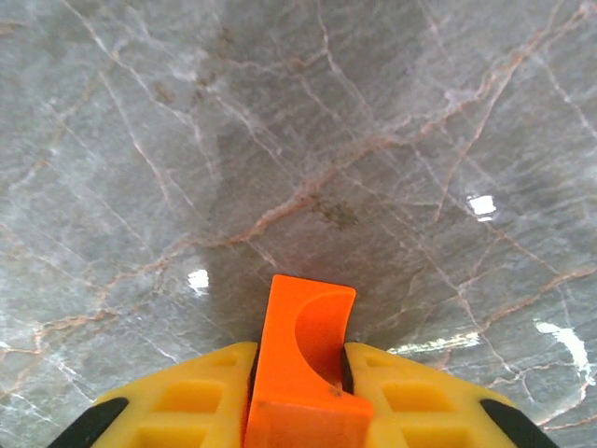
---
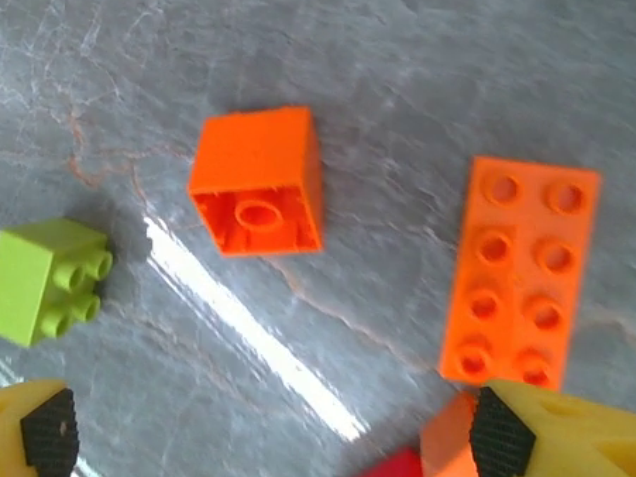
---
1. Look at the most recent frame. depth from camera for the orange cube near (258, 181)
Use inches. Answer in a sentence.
The orange cube near (258, 181) has a depth from the camera of 5.5 in.
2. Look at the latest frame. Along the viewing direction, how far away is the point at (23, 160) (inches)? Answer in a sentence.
Looking through the camera, the point at (23, 160) is about 7.2 in away.
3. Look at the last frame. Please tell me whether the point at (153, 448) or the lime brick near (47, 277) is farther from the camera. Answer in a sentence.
Comparing how far the point at (153, 448) and the lime brick near (47, 277) are from the camera, the farther is the point at (153, 448).
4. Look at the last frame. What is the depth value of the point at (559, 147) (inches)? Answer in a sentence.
Measured from the camera, the point at (559, 147) is 6.2 in away.
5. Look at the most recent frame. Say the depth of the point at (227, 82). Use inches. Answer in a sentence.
Looking through the camera, the point at (227, 82) is about 6.6 in away.
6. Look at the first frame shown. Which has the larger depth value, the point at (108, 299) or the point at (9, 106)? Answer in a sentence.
Measured from the camera, the farther of the point at (108, 299) and the point at (9, 106) is the point at (108, 299).
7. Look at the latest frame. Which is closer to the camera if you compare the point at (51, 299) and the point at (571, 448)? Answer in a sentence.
Weighing the point at (51, 299) against the point at (571, 448) for camera distance, the nearer is the point at (571, 448).
